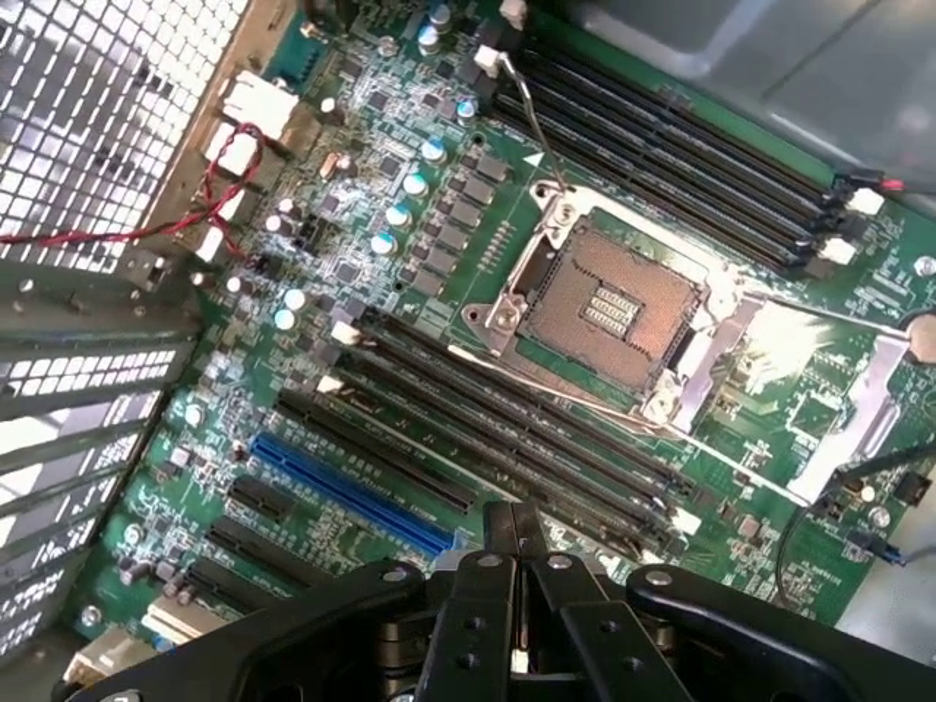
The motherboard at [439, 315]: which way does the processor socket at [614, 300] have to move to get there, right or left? left
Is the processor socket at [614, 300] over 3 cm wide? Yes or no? yes
